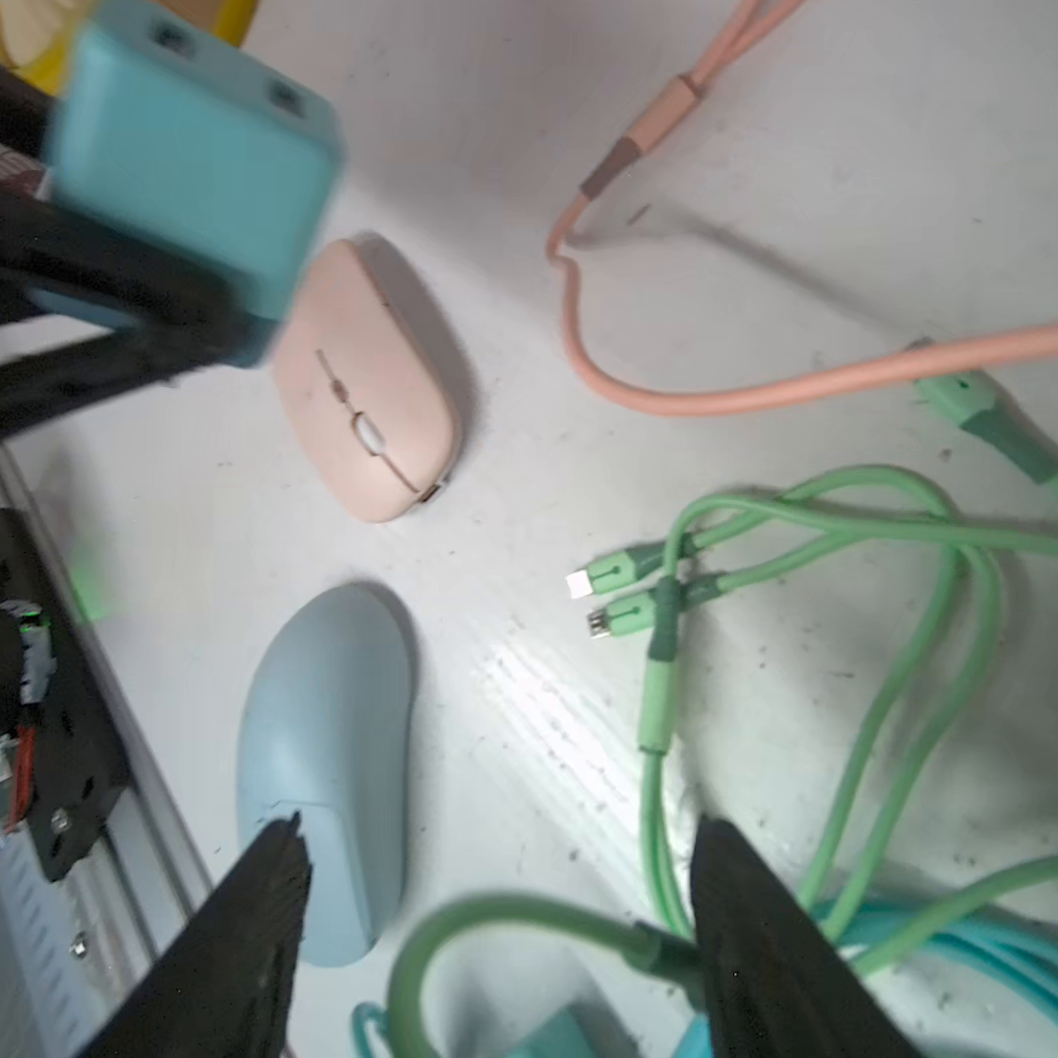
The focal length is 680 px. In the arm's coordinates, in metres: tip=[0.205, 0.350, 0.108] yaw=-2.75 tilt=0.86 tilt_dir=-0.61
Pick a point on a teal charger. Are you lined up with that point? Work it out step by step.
Teal charger: at (191, 146)
Where the gripper would land if it went straight down: (705, 756)
Offset right in the picture ≈ -0.033 m
Offset up in the picture ≈ 0.096 m
Picture right, in the arm's axes = (cos(yaw), sin(yaw)) = (cos(-2.75), sin(-2.75)) = (-0.924, -0.382)
Picture up, in the arm's axes = (-sin(yaw), cos(yaw)) = (0.382, -0.924)
Move = offset right · picture right + offset up · picture up = -0.033 · (-0.924, -0.382) + 0.096 · (0.382, -0.924) = (0.067, -0.076) m
Goal = tip + move = (0.205, 0.350) + (0.067, -0.076) = (0.272, 0.274) m
Distance to move = √(0.067² + (-0.076)²) = 0.101 m
Lined up (within 0.02 m)? 0.101 ≥ 0.02, so no
